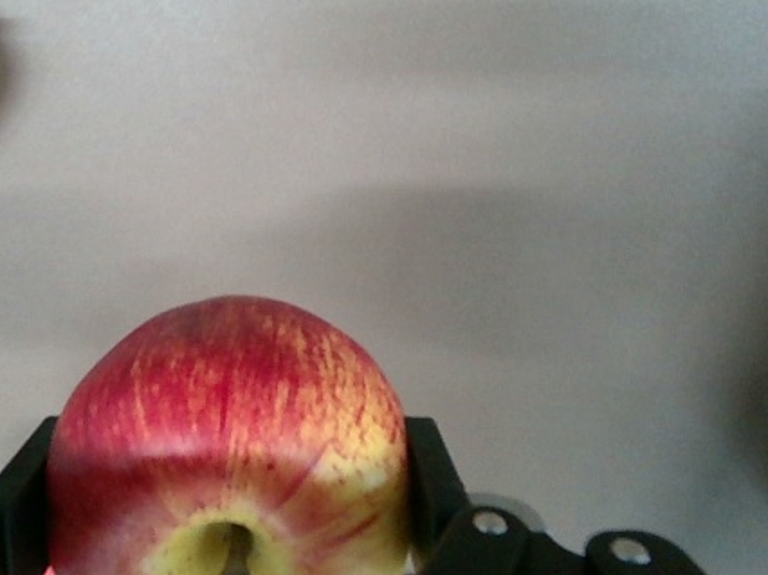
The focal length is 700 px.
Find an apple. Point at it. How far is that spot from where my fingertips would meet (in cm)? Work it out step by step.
Where the fingertips would meet: at (237, 468), depth ≈ 16.4 cm
Apple: at (229, 458), depth ≈ 11.2 cm
Ahead = object depth − fingertip depth = 11.2 − 16.4 = -5.2 cm
Right of the fingertips ≈ 0.2 cm
Down from the fingertips ≈ -2.1 cm
Distance = √(ahead² + right² + down²) = √((-5.2)² + 0.2² + (-2.1)²) = 5.6 cm
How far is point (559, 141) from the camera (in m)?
0.282
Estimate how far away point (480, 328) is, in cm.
30.6
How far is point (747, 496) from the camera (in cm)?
31.9
